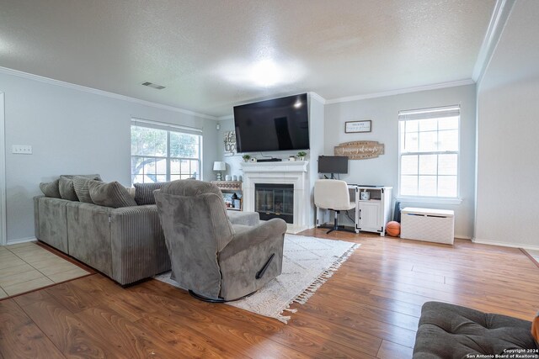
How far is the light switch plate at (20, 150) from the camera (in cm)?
381.6
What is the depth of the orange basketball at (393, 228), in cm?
427.3
